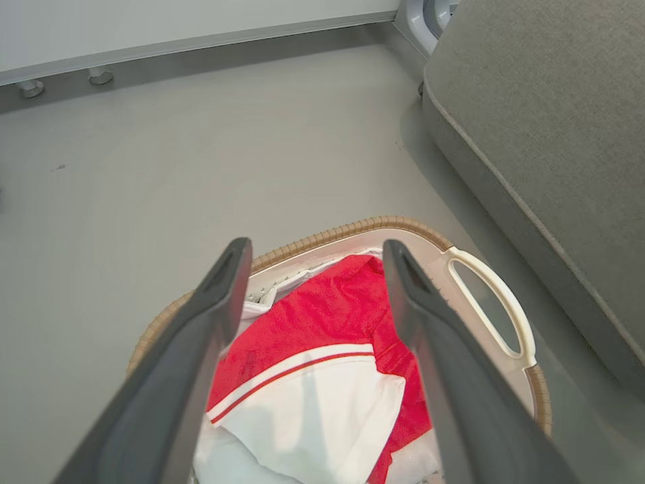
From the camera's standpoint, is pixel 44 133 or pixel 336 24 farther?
pixel 336 24

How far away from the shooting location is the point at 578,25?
311 millimetres

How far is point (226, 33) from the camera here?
0.560 metres

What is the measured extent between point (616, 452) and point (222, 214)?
2.127ft

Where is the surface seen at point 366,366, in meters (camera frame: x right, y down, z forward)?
(0.041, 0.114, 0.298)

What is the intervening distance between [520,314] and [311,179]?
364 mm

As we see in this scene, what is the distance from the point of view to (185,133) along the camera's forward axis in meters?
0.547

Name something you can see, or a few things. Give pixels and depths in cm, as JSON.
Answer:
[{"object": "grey seat", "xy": [584, 134], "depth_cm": 32.9}]

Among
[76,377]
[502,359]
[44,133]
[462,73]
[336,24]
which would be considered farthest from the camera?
[336,24]

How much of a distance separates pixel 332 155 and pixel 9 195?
1.642 feet

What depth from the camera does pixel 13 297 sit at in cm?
39.0

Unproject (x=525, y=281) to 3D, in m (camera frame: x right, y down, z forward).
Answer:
(0.319, 0.062, 0.517)

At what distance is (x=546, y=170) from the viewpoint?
0.374 m

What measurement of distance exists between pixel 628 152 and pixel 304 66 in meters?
0.553

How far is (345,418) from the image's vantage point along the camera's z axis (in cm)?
27.6

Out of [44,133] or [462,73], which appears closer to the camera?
[462,73]

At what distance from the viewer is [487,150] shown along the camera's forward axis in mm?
435

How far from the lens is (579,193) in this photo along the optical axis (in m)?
0.350
